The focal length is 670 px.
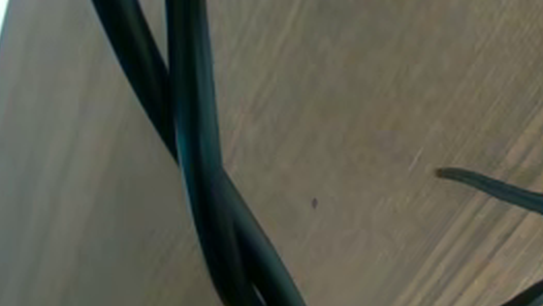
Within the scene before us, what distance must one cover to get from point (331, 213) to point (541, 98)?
143 mm

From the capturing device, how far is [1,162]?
59.4 cm

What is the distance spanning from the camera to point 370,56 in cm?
37.5

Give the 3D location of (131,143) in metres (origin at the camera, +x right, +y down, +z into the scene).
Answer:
(-0.099, -0.006, 0.497)

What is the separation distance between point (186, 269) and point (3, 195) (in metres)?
0.211

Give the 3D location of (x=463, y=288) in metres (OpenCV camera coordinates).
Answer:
(0.107, 0.075, 0.362)

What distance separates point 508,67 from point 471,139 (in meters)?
0.042

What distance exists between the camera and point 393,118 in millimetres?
372

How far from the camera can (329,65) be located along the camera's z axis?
1.285 ft

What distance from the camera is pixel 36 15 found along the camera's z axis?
537 mm

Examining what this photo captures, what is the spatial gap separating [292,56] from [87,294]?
278 millimetres

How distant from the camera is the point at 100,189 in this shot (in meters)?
0.524

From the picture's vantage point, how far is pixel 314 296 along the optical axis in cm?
42.2

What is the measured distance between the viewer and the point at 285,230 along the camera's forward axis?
42.8 cm

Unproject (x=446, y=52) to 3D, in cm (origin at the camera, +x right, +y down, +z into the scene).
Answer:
(9.4, -5.3, 34.9)

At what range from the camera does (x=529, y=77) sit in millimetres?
325
